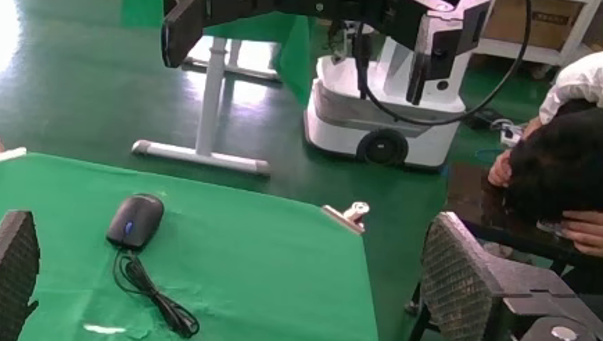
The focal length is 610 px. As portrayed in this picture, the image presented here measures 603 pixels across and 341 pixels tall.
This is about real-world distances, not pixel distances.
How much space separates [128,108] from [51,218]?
181.3 cm

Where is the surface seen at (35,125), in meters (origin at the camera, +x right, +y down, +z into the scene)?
(-1.069, -0.185, 2.300)

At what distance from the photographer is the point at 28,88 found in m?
2.564

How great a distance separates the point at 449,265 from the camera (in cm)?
15.0

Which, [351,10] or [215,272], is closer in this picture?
[351,10]

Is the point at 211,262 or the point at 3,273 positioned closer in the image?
the point at 3,273

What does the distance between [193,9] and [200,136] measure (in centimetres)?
199.4

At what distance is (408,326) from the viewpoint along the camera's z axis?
183.8 cm

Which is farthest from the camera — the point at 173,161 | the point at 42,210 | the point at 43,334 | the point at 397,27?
the point at 173,161

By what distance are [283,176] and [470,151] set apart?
3.120ft

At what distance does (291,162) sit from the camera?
99.87 inches

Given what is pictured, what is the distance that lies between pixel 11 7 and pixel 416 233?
2680mm

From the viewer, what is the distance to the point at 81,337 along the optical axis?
653 mm

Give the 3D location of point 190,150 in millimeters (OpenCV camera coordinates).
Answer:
(-437, -78, 2332)

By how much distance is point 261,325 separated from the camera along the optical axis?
73.5 cm

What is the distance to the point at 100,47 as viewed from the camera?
305.8 cm

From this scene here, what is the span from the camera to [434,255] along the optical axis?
0.526 ft
